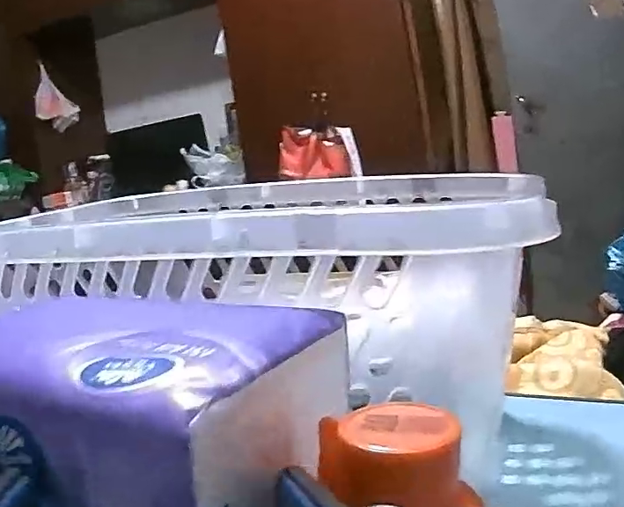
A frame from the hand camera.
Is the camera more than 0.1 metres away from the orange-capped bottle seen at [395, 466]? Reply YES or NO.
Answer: YES
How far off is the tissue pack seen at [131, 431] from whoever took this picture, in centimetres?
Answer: 13 centimetres
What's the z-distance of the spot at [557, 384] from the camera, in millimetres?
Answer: 680 millimetres
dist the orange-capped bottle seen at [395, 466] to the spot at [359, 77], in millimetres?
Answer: 2421 millimetres
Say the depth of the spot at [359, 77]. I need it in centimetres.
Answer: 246 centimetres
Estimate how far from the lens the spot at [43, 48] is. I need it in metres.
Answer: 3.10 metres
